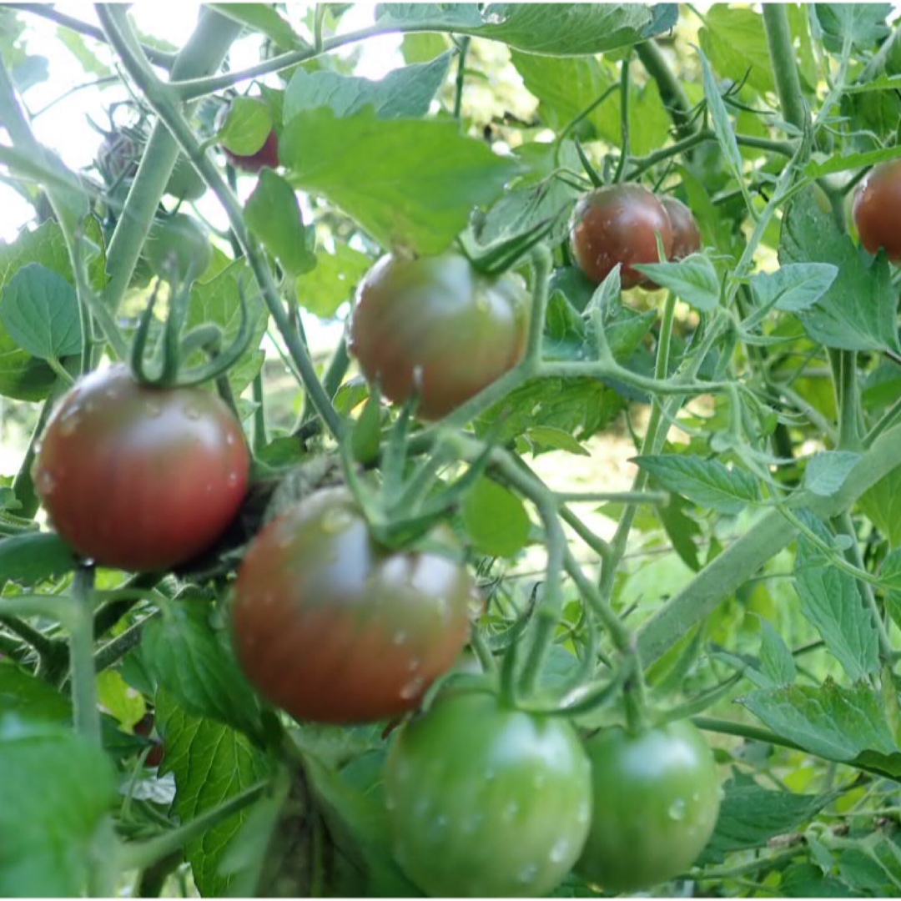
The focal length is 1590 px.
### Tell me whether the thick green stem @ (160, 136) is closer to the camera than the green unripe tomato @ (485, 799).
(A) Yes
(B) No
(B) No

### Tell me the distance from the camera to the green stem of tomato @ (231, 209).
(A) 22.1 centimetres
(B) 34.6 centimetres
(B) 34.6 centimetres

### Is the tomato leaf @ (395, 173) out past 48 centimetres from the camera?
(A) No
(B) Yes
(A) No

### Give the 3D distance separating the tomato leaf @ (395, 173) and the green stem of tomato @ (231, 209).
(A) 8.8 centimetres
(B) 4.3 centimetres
(B) 4.3 centimetres

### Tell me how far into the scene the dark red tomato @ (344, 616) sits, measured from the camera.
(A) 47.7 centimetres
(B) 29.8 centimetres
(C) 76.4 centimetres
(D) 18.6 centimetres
(B) 29.8 centimetres

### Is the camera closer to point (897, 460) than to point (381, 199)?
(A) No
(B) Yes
(A) No

